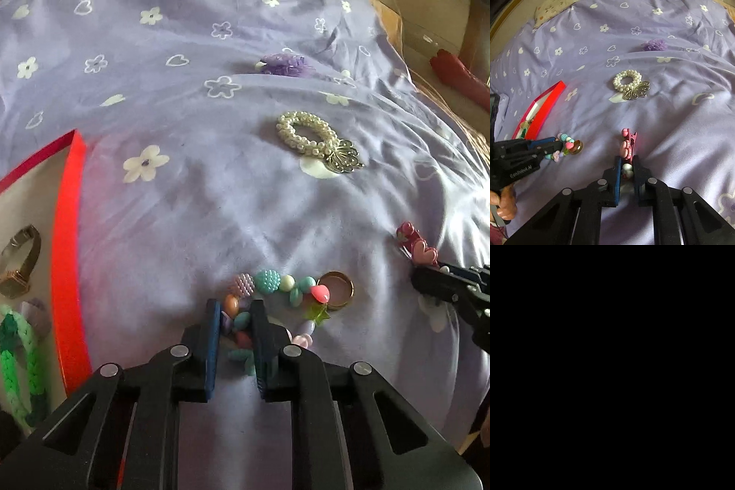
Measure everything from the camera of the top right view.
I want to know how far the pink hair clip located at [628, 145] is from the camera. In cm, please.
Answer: 11.7 cm
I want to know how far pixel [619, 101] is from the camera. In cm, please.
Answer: 19.3 cm
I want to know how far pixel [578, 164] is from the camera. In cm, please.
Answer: 13.7 cm
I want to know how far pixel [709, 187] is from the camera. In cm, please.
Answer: 6.2 cm
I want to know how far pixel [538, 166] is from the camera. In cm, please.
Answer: 12.1 cm
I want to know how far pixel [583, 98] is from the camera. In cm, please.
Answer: 24.5 cm
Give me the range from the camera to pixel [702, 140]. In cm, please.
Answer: 8.5 cm
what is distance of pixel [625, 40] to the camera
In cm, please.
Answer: 38.0 cm
